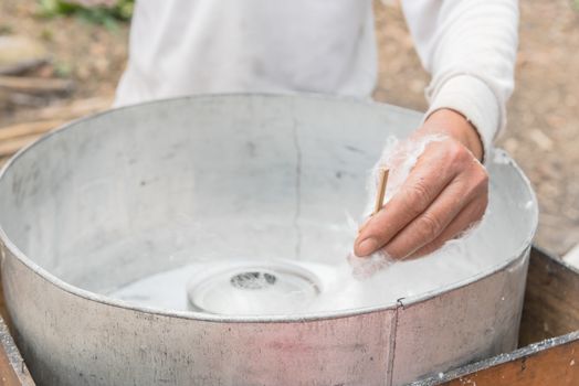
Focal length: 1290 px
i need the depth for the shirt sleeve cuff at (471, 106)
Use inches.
47.9 inches.
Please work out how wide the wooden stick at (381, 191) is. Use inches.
0.2 inches.
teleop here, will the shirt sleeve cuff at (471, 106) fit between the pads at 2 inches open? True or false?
False.
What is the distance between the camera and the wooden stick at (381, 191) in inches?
43.3 inches.
